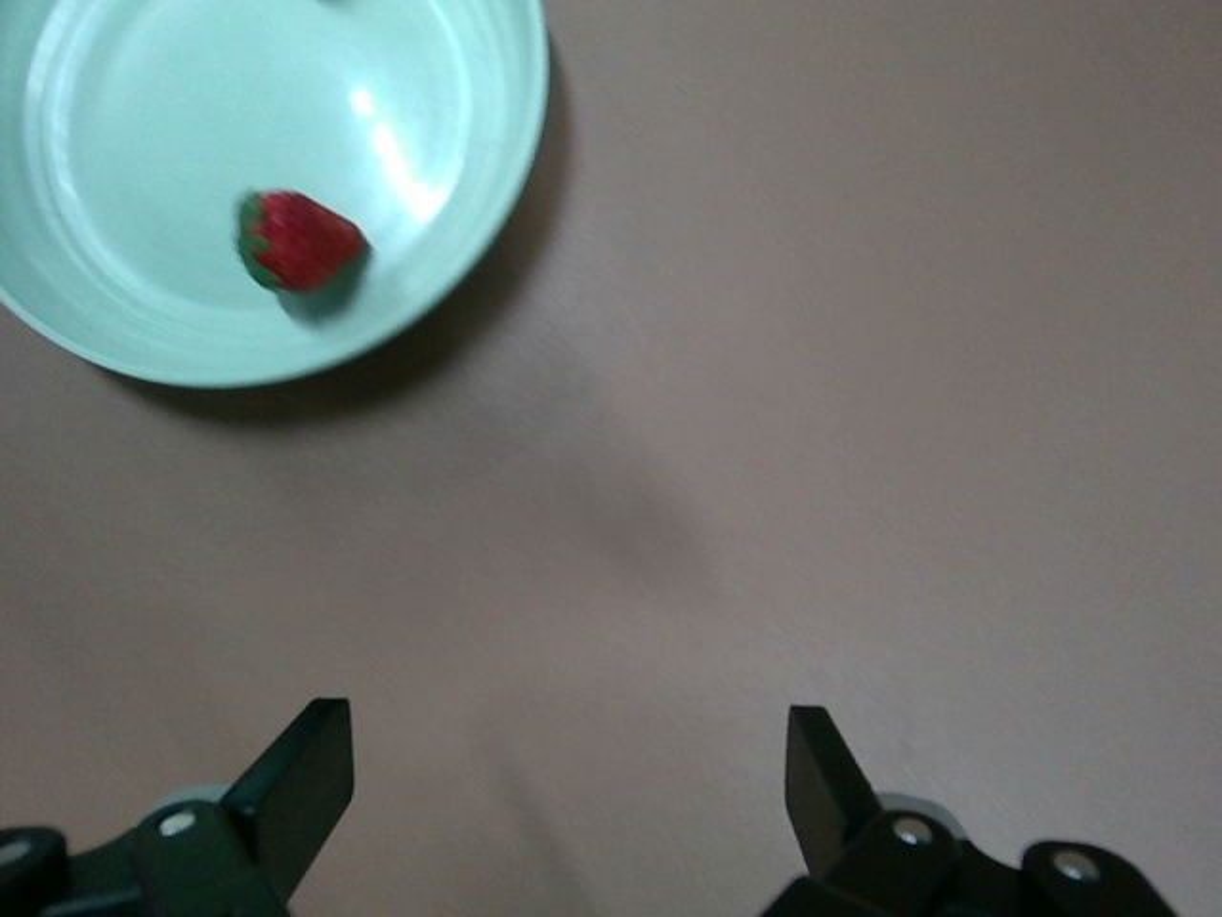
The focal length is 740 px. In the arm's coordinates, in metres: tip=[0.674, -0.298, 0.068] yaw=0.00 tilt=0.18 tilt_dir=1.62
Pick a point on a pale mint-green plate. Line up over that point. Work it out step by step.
Pale mint-green plate: pixel (149, 109)
Spot straight below the gripper: (587, 683)
Offset right in the picture ~ -0.147 m
Offset up in the picture ~ 0.195 m
Picture right, in the arm's axes = (cos(yaw), sin(yaw)) = (cos(0.00), sin(0.00)) = (1.000, 0.000)
Picture up, in the arm's axes = (-sin(yaw), cos(yaw)) = (0.000, 1.000)
Move = offset right * picture right + offset up * picture up = -0.147 * (1.000, 0.000) + 0.195 * (0.000, 1.000) = (-0.147, 0.195) m
New position = tip + move = (0.674, -0.298) + (-0.147, 0.195) = (0.527, -0.103) m
Length of the move = sqrt((-0.147)**2 + 0.195**2) = 0.244 m
Lined up before the move (within 0.02 m)? 0.244 >= 0.02, so no
